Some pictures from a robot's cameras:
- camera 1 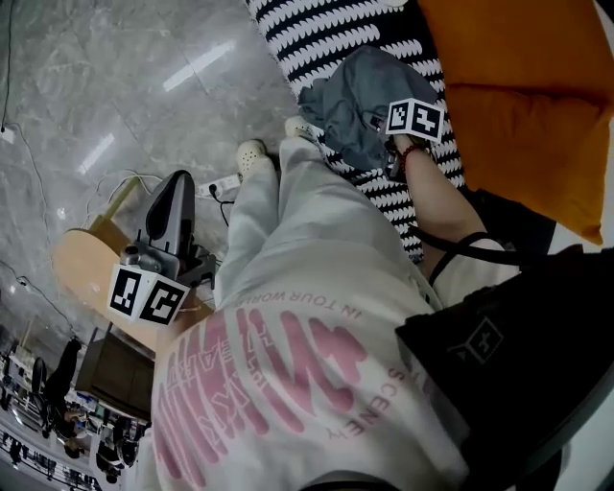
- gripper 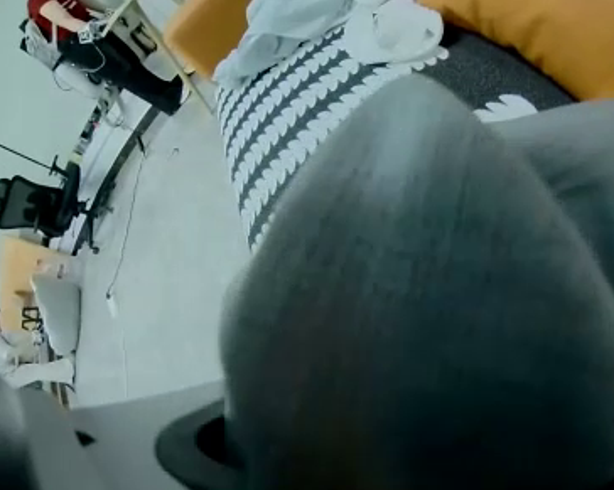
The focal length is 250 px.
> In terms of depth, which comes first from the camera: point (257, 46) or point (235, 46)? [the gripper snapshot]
point (257, 46)
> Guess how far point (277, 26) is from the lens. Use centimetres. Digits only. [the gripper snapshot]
29.6
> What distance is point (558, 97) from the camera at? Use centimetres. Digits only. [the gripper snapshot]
10.4
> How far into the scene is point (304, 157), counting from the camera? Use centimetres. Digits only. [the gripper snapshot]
26.1
